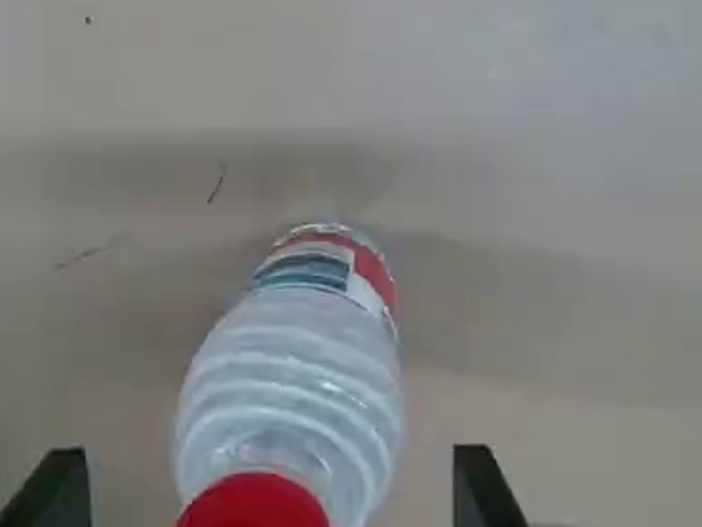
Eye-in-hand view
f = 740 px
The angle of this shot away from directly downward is 14 degrees.
